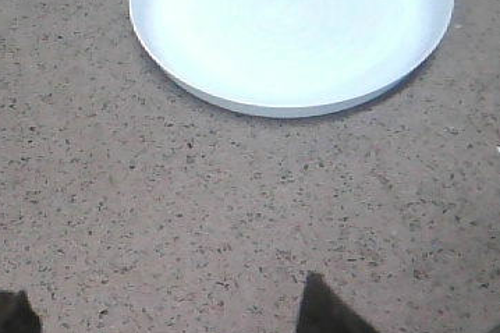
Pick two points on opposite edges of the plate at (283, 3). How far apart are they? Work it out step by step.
Physical size: about 18.1 cm
Opposite edges: (130, 4), (451, 4)
Size in the image = 451 - 130 = 321 px
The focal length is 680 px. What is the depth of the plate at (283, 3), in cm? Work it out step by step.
Depth = focal length * physical size / size in the image = 680 * 18.1 / 321 = 38.3 cm
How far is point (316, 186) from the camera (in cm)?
34.1
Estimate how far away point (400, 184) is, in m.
0.337
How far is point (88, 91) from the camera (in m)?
0.392
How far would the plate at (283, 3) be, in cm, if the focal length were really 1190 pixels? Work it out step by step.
Depth = focal length * physical size / size in the image = 1190 * 18.1 / 321 = 67.1 cm
